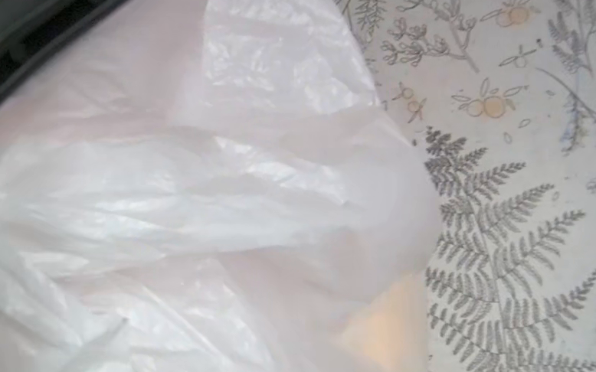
Which is further into the scene, the point at (70,181) or the point at (467,132)?
The point at (467,132).
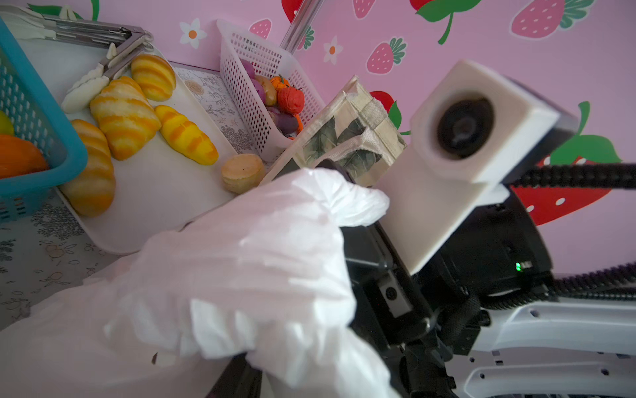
Which is further into the scene, the point at (493,114) or the point at (299,17)?
The point at (299,17).
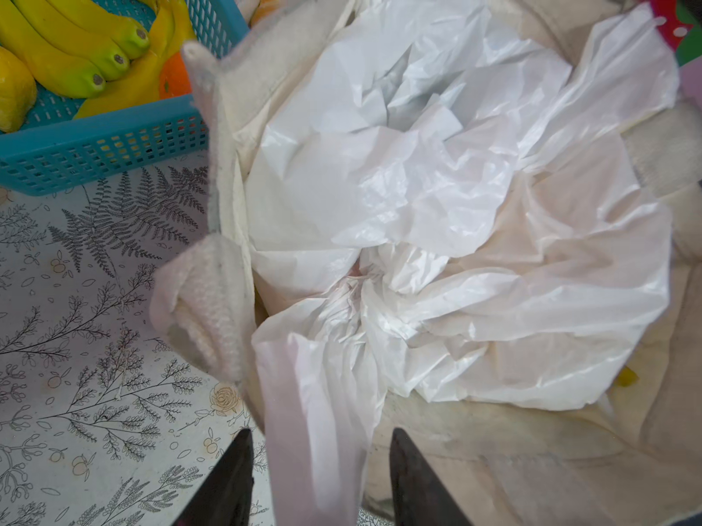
Which is further into the scene, the point at (483,27) or the point at (31,160)?
The point at (31,160).
